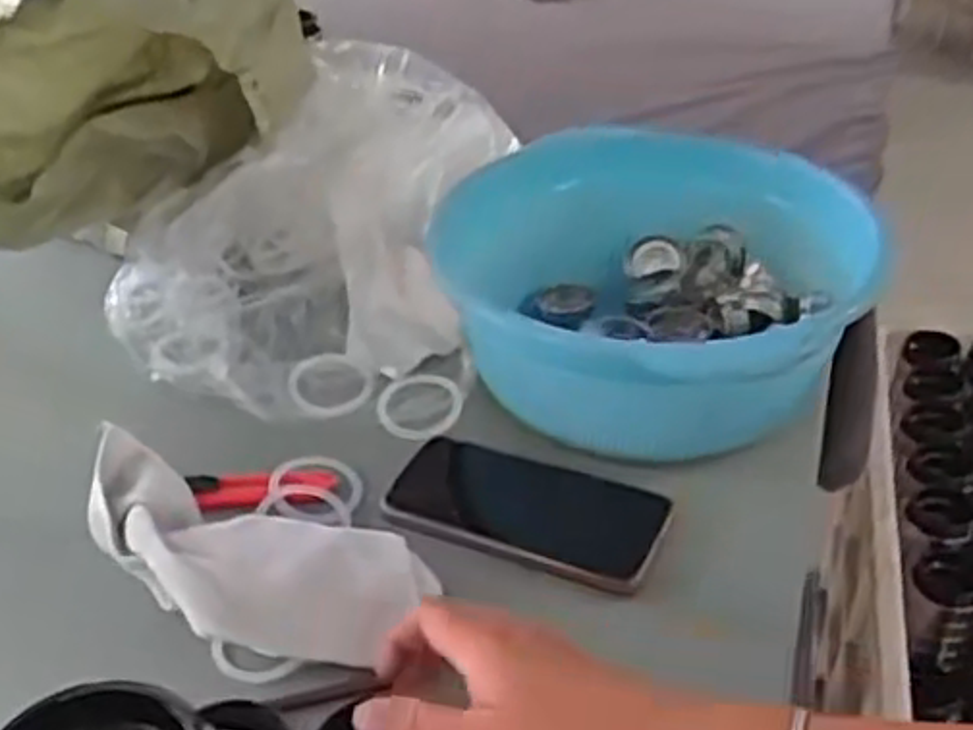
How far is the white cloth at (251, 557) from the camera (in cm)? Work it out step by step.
Endpoints: (95, 459), (441, 593)
True size ~ 20.8 cm
Size in pixels = sqrt((441 - 95)**2 + (593 - 459)**2) = 371 px
Focal length ~ 1130 px
Depth = focal length * true size / size in pixels = 1130 * 20.8 / 371 = 63.4 cm
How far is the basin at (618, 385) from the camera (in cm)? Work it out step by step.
Endpoints: (432, 265), (888, 265)
True size ~ 30.9 cm
Size in pixels = 888 - 432 = 456 px
Depth = focal length * true size / size in pixels = 1130 * 30.9 / 456 = 76.6 cm
